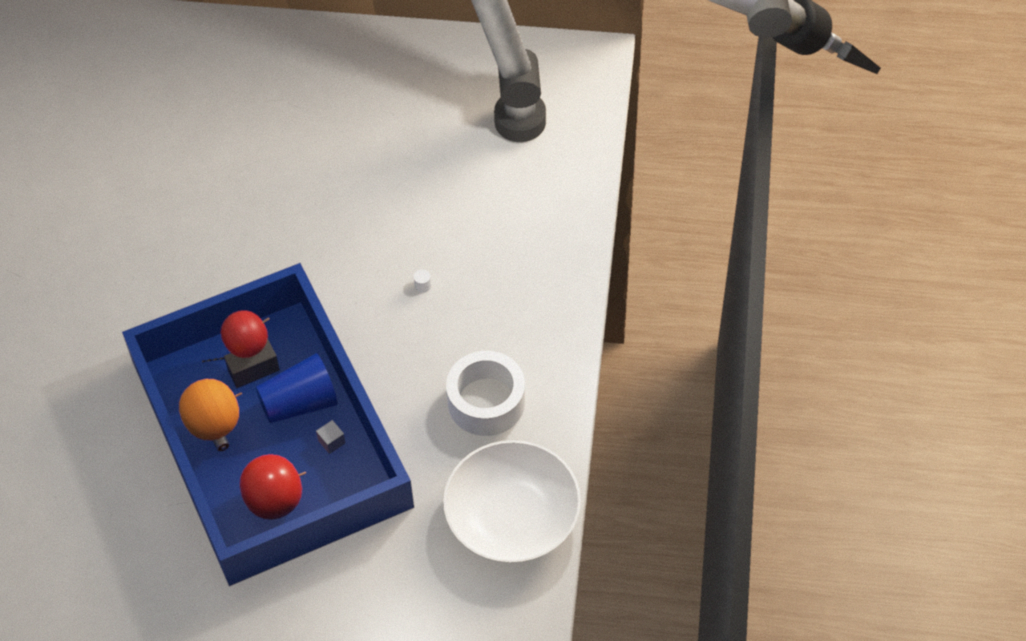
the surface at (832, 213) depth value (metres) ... 3.83
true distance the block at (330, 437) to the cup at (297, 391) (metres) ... 0.07
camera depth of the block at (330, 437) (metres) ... 2.51
